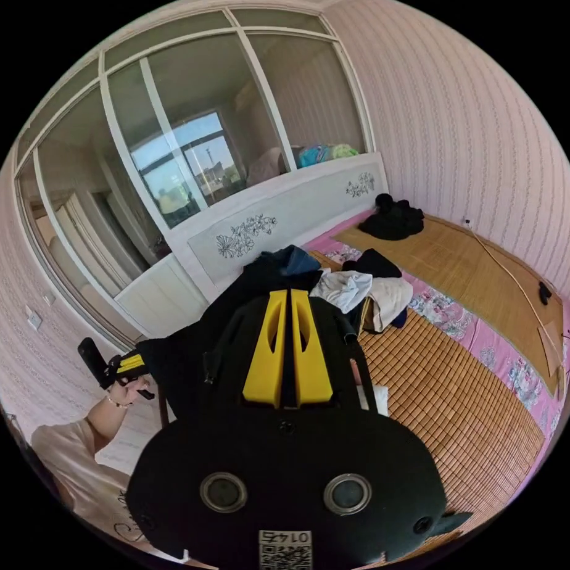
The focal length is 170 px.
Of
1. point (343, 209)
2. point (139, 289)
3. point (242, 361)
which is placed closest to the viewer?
point (242, 361)

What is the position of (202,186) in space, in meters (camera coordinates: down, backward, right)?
(-0.484, -0.715, -0.402)

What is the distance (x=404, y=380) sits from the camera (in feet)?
1.339

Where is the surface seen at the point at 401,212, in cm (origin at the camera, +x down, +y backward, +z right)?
(-53.1, -102.8, 84.1)

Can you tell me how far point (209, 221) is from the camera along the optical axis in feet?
2.514

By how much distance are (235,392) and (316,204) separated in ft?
3.556

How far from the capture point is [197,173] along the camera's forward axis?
0.671 meters

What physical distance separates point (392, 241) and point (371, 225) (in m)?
0.193

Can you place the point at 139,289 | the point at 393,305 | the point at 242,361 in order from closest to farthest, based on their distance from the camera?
the point at 242,361, the point at 393,305, the point at 139,289

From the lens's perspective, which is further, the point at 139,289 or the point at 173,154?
the point at 139,289

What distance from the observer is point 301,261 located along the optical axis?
2.442ft

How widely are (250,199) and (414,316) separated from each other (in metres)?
0.912

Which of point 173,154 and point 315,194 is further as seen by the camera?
point 315,194

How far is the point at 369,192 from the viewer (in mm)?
1113

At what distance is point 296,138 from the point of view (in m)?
0.789

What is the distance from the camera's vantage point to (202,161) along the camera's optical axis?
0.653 m

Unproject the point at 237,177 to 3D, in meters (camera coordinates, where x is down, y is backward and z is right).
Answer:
(-0.546, -0.769, -0.239)

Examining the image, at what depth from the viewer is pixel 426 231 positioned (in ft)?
3.020

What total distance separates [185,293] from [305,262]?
0.701 metres

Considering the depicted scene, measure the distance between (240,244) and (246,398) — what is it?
0.896 m

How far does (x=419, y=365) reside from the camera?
1.382 ft

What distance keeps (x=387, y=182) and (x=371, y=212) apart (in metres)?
0.345
